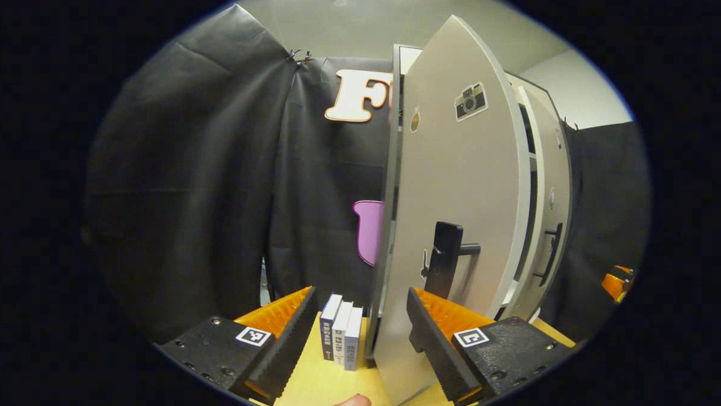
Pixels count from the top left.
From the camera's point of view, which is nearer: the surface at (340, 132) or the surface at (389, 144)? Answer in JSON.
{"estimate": "surface at (389, 144)"}

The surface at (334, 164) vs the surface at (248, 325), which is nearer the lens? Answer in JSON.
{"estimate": "surface at (248, 325)"}

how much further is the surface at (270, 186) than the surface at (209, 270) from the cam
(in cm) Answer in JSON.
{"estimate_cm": 26}

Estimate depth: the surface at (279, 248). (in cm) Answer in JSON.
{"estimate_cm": 62}

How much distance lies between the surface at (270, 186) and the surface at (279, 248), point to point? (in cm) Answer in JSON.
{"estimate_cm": 25}

